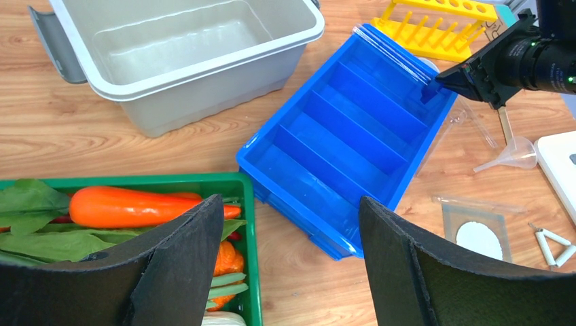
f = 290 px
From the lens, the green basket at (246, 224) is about 34.7 cm away.
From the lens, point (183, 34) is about 49.5 cm away.
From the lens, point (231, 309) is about 34.5 cm away.
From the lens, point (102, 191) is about 30.9 cm away.
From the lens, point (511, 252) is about 48.6 cm away.
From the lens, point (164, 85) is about 30.3 cm away.
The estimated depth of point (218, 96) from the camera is 40.3 cm.
